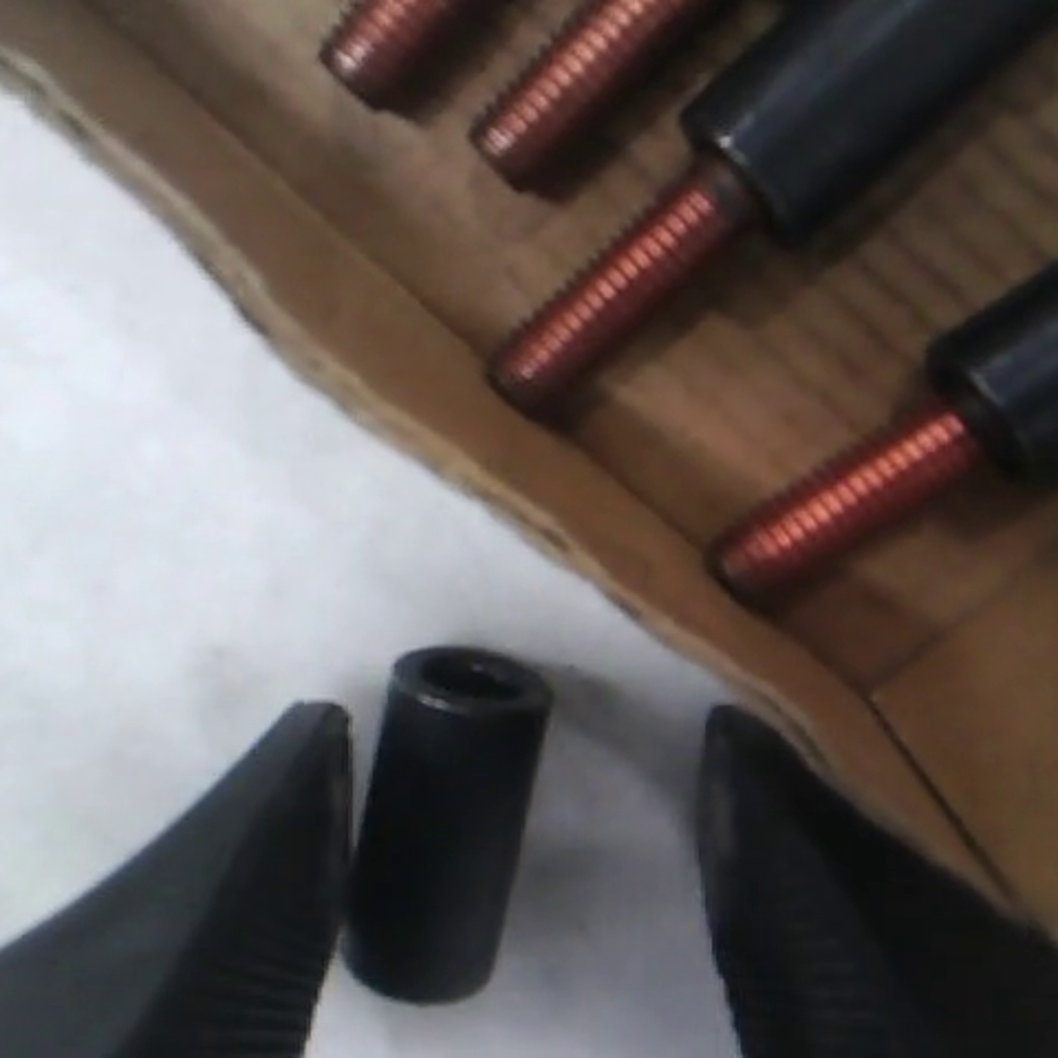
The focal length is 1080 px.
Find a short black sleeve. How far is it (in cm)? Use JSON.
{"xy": [441, 818], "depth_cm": 11.4}
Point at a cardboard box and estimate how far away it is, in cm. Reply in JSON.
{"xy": [492, 497], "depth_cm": 9.0}
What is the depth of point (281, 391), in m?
0.12
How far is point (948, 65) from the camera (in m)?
0.10
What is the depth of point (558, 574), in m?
0.12
